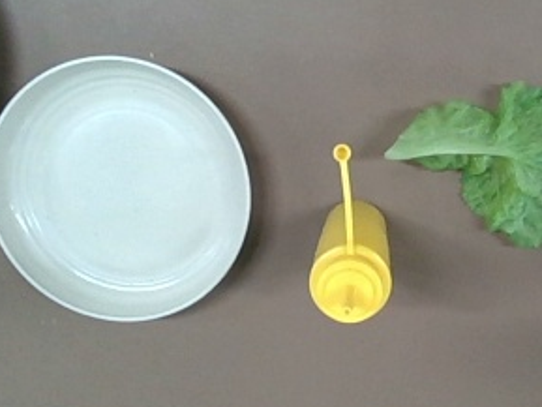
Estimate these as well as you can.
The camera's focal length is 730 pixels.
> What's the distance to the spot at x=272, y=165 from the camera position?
56.1 cm
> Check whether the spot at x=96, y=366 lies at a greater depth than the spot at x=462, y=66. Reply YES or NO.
YES
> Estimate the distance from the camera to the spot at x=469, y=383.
56.6 cm
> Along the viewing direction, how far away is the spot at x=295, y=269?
57.3 cm
